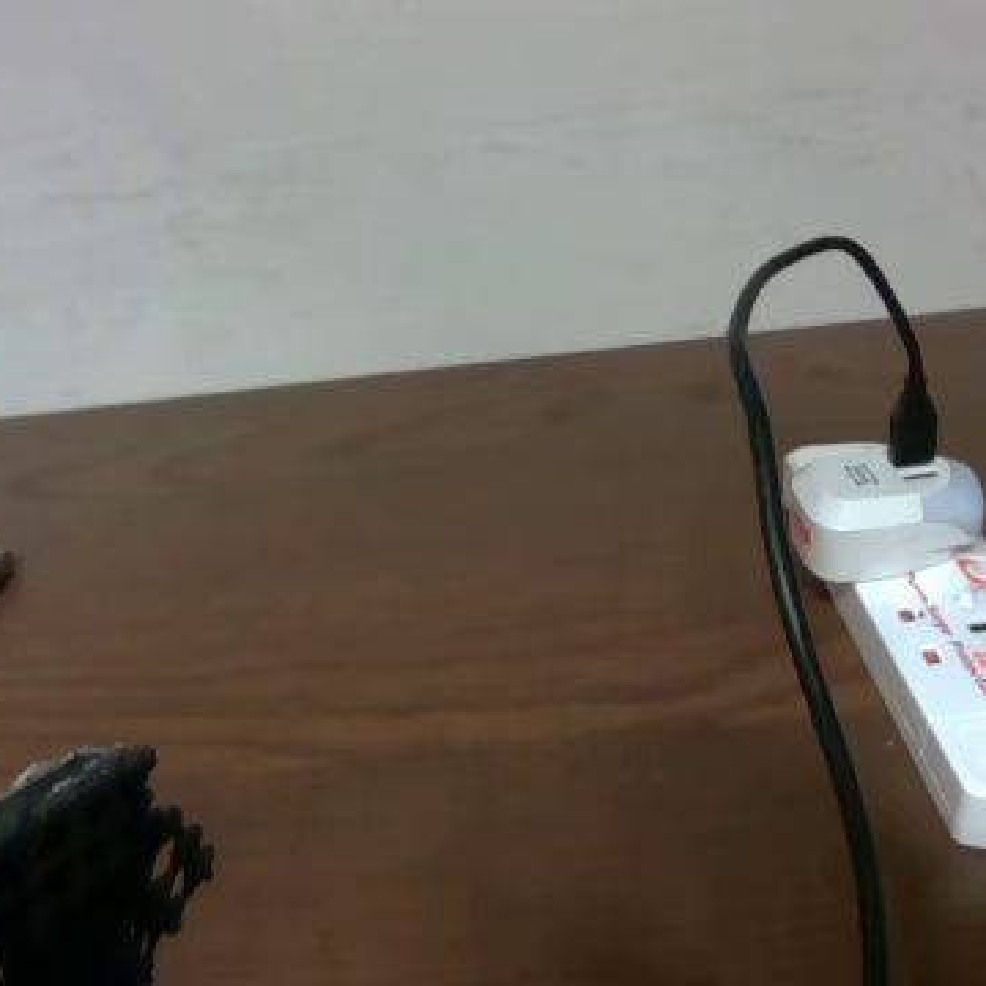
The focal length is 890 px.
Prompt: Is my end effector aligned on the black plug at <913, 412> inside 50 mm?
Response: no

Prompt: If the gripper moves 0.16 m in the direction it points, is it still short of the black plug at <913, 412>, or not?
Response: yes

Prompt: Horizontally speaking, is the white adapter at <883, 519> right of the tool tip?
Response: yes

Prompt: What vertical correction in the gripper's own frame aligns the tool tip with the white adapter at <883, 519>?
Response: The gripper should go 75 mm down.

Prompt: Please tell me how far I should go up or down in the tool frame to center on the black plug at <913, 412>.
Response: Move the gripper 40 mm down.

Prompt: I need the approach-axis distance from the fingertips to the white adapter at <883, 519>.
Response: I'd say 223 mm.

